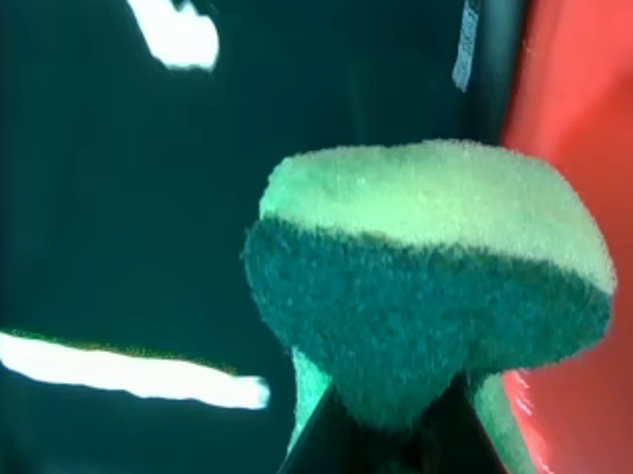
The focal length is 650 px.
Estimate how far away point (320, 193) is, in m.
0.084
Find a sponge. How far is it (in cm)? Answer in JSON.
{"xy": [431, 278], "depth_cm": 7.8}
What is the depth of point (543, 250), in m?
0.083
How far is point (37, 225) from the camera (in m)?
0.232
